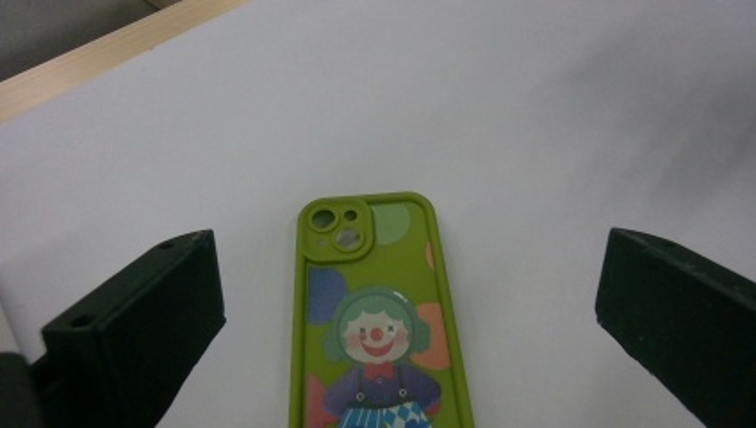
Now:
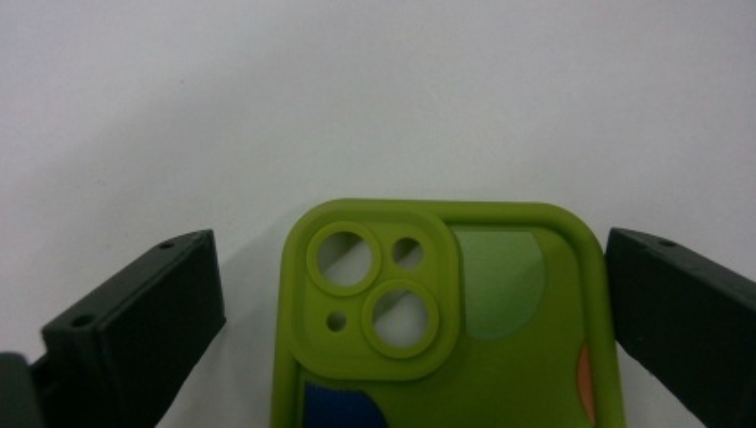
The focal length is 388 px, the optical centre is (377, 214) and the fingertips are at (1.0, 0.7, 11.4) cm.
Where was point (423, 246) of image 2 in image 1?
[356, 212]
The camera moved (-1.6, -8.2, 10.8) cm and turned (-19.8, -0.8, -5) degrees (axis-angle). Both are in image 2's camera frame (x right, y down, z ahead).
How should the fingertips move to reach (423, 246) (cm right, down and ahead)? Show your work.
Match in image 1: (356, 212)
Lens distortion: small
With the camera's turn undone = (356, 212) rotated by (19.8, 0.8, 5) degrees = (367, 71)
Disparity in y = 71 - 246 = -175 px
Pixels from centre = 71 - 214 = -143 px
Depth = (focal length * move down - pixels from centre * move ahead) / disparity = (388 * (-8.2) - (-143) * 10.8) / (-175) = (-3181.6 - (-1544.4)) / (-175) = -1637.2 / (-175) = 9.4 cm
Right of the camera = (x - centre x) * depth / focal length = (423 - 377) * 9.4 / 388 = 1.1 cm
Down from the camera = (y - centre y) * depth / focal length = (246 - 214) * 9.4 / 388 = 0.8 cm
From the fingertips = (right, down, depth) - fingertips = (1.1, 0.8, 9.4) - (1.0, 0.7, 11.4) = (0.1, 0.1, -2.0) cm
Between the fingers? yes
